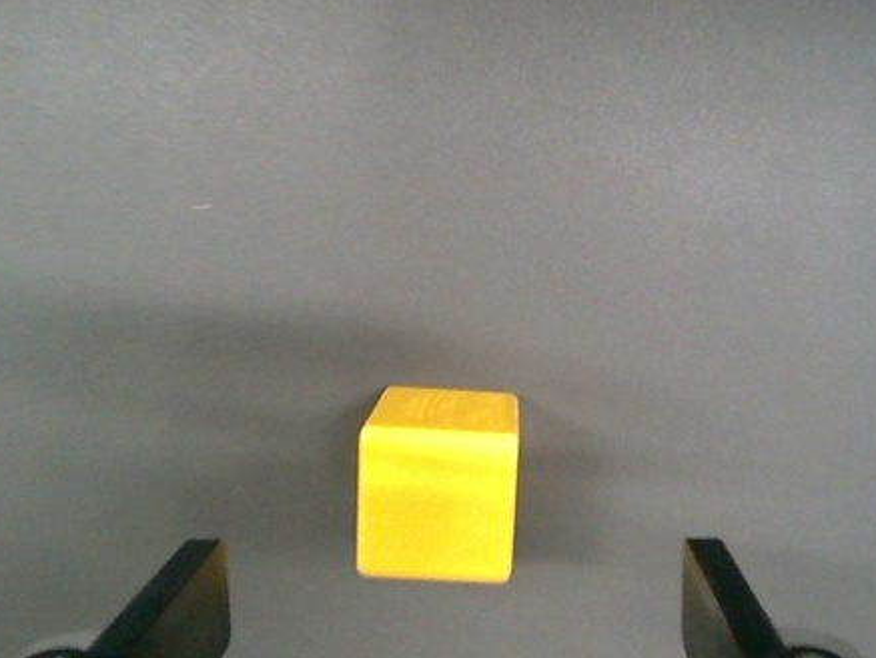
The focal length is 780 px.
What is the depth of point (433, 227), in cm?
28.3
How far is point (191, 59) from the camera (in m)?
0.276
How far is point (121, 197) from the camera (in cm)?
28.2
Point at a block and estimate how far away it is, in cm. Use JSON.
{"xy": [435, 486], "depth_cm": 24.0}
